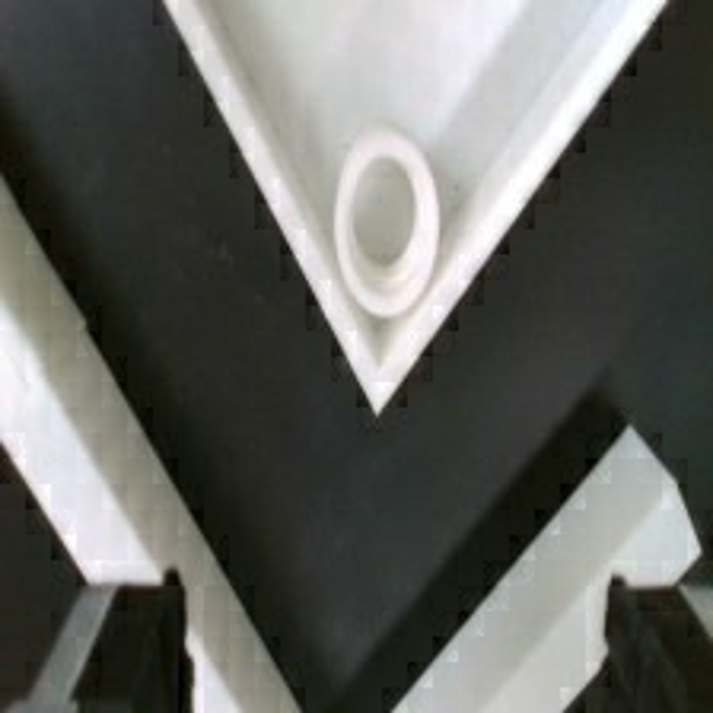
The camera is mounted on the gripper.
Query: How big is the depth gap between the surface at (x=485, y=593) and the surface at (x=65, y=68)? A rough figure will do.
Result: 0.04 m
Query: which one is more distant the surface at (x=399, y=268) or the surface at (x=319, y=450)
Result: the surface at (x=319, y=450)
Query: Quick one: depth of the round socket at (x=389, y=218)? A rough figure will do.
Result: 0.18 m
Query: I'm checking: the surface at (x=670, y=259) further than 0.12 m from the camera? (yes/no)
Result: yes
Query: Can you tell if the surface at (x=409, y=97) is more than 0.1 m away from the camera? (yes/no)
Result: yes
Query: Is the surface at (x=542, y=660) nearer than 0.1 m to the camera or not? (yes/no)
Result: no
